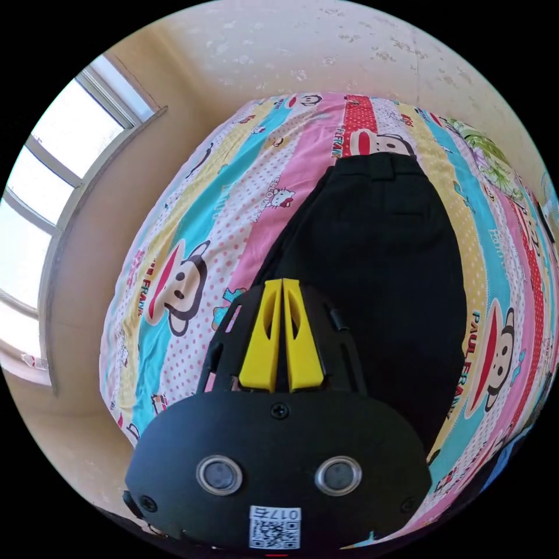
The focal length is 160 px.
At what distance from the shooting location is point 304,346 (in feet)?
0.235

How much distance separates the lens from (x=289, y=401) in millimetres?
47

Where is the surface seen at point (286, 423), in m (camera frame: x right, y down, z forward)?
(0.004, 0.044, 0.041)

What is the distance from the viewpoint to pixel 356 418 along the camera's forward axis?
1.57 inches

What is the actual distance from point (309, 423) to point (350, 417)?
0.014 metres

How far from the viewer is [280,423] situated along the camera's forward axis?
0.041m

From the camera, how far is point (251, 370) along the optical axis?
62 millimetres

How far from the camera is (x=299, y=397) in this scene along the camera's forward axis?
4.8 centimetres

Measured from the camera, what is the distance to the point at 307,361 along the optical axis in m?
0.066

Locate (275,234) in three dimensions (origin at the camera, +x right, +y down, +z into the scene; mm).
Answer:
(-1, -71, 214)

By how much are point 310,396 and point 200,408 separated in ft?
0.128

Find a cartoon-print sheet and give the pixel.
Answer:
(192, 233)

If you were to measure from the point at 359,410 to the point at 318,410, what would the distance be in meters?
0.015

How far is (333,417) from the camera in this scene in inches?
1.63
